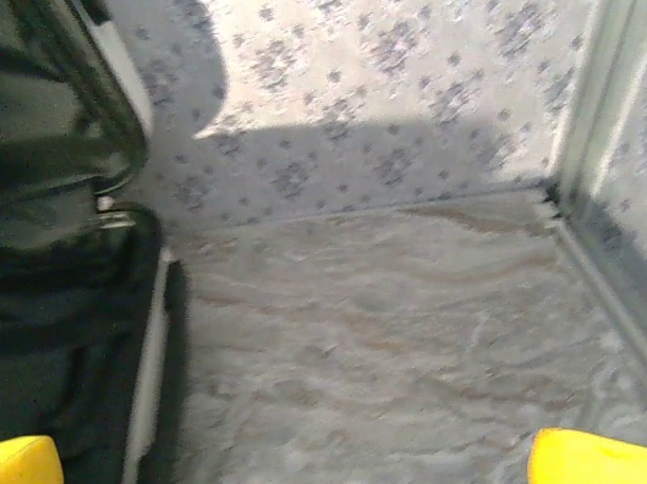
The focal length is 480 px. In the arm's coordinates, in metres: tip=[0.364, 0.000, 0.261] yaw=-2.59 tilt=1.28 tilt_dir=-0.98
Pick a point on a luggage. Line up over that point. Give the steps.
Luggage: at (42, 286)
Spot straight below the gripper: below the image
Error right in the image ≈ -0.260 m
Error up in the image ≈ 0.280 m
Image right, in the arm's axes = (cos(yaw), sin(yaw)) = (cos(-2.59), sin(-2.59)) = (-0.852, -0.524)
Image up, in the arm's axes = (-sin(yaw), cos(yaw)) = (0.524, -0.852)
Move = error right * image right + error up * image up = -0.260 * (-0.852, -0.524) + 0.280 * (0.524, -0.852) = (0.368, -0.102) m
New position = tip + move = (0.364, 0.000) + (0.368, -0.102) = (0.732, -0.102) m
Length of the move = sqrt(0.368^2 + (-0.102)^2) = 0.382 m
Lined up before the move (within 0.02 m)? 0.382 >= 0.02, so no
